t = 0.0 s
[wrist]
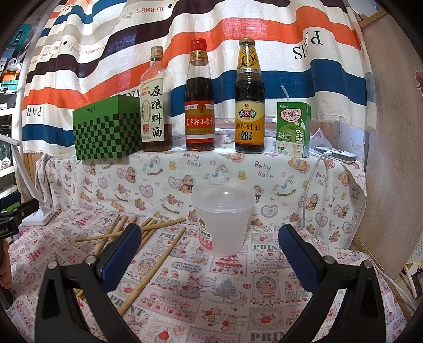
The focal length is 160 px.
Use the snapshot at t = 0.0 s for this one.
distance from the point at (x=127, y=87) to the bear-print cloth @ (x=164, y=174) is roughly 0.301m
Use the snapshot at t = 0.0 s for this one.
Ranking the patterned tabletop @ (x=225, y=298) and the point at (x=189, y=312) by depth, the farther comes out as the patterned tabletop @ (x=225, y=298).
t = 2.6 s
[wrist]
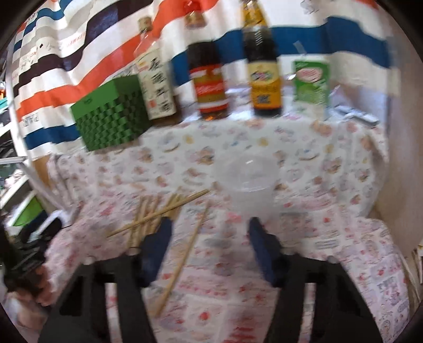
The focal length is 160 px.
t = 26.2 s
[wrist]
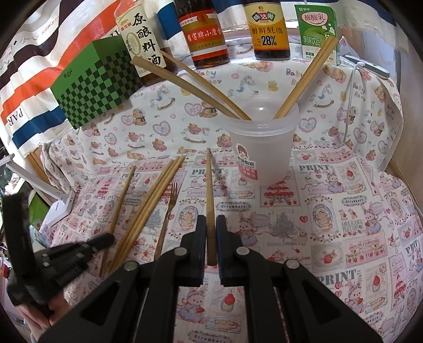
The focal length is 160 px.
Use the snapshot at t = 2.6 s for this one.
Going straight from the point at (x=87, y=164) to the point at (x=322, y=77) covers 0.603m.
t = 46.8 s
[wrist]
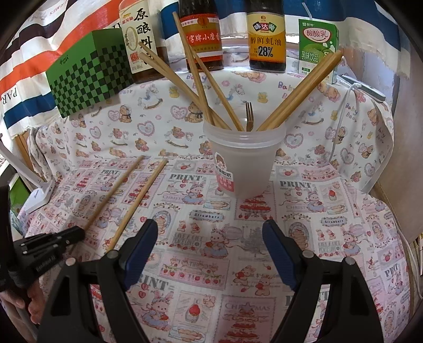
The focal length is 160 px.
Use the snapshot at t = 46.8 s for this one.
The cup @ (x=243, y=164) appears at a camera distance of 0.169m.
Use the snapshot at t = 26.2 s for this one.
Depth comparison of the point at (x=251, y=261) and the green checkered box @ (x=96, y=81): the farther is the green checkered box @ (x=96, y=81).
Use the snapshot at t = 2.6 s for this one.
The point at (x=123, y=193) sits 0.399m from the camera.
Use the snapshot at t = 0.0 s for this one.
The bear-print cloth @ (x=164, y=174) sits 0.316m from the camera.
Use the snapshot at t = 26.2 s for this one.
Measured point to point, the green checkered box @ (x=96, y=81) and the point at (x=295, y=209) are 0.359m apart.
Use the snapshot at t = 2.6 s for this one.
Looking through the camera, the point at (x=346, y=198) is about 0.261m away.
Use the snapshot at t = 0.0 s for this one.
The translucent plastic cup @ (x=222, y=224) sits 0.212m from the camera.
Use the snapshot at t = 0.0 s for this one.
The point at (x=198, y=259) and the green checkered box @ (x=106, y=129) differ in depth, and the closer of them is the point at (x=198, y=259).
